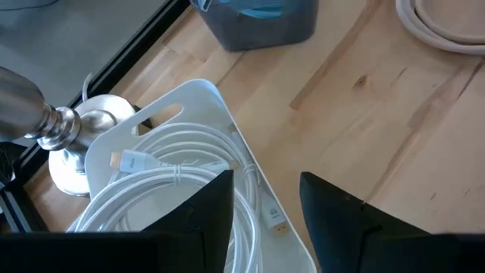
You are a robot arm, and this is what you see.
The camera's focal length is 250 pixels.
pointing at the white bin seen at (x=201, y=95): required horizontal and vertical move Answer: The horizontal and vertical correction to target the white bin seen at (x=201, y=95) is 5.1 cm to the left and 1.4 cm up.
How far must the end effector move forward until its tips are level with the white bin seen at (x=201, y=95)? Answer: The fingertips would draw even with the white bin seen at (x=201, y=95) after a forward move of 13.5 cm.
